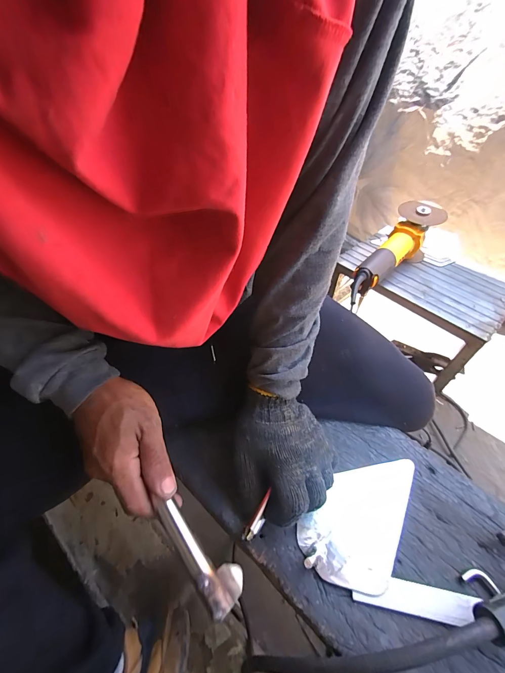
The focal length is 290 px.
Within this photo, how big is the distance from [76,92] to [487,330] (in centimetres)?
67.6

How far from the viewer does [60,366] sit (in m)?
0.260

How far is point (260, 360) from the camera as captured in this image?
1.115 feet

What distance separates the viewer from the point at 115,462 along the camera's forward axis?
0.246 m

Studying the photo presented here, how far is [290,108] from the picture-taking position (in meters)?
0.165

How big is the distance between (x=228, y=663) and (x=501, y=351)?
135.6 cm

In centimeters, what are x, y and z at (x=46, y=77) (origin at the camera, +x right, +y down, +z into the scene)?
(-7.9, -9.9, 11.3)

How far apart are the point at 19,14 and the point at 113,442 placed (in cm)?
25.5

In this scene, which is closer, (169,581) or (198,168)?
(198,168)

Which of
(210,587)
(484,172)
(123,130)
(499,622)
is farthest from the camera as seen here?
(484,172)

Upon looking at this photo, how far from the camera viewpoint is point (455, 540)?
335 mm

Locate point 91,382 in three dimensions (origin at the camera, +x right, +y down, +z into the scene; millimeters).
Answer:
(-148, 42, 270)

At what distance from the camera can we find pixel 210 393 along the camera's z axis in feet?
1.306

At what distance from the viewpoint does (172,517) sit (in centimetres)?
25.7

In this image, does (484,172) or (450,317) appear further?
(484,172)

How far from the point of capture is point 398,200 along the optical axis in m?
1.062

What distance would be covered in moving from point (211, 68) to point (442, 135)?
1.110m

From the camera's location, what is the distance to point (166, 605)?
20.23 inches

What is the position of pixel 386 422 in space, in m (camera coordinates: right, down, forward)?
(0.192, 0.123, 0.423)

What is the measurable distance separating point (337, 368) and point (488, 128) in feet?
3.053

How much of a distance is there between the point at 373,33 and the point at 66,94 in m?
0.181

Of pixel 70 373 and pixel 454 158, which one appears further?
pixel 454 158

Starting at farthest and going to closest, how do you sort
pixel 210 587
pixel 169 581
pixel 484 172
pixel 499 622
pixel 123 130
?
pixel 484 172, pixel 169 581, pixel 499 622, pixel 210 587, pixel 123 130
